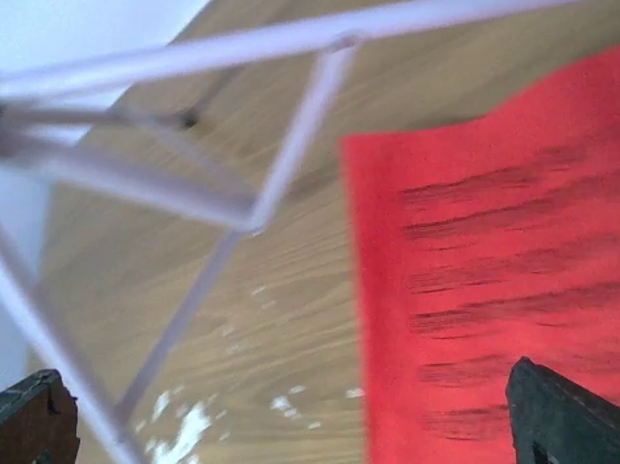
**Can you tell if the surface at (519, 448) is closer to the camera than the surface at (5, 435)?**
No

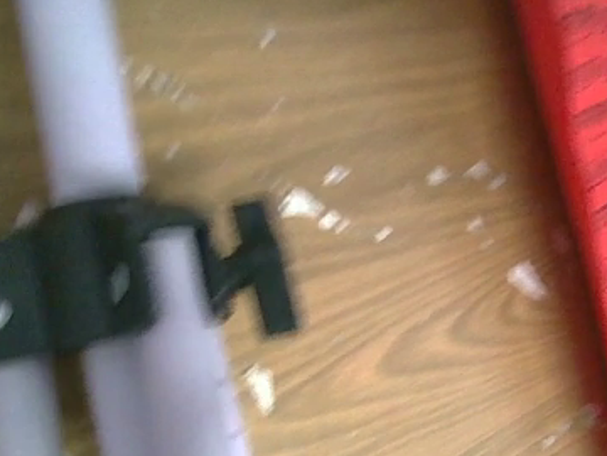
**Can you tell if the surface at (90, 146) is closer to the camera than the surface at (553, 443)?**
Yes

